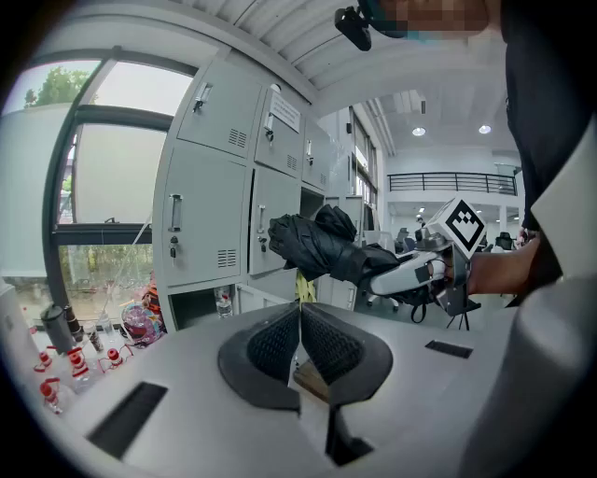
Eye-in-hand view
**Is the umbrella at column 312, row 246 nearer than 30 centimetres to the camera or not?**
yes

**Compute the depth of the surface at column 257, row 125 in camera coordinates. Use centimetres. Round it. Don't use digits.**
fifty-one centimetres

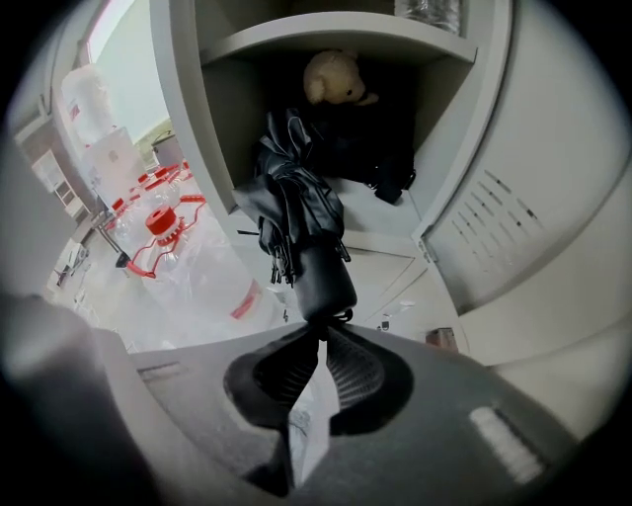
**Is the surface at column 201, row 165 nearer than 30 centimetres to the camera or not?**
yes

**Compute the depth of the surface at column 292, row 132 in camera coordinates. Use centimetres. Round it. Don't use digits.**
fifteen centimetres

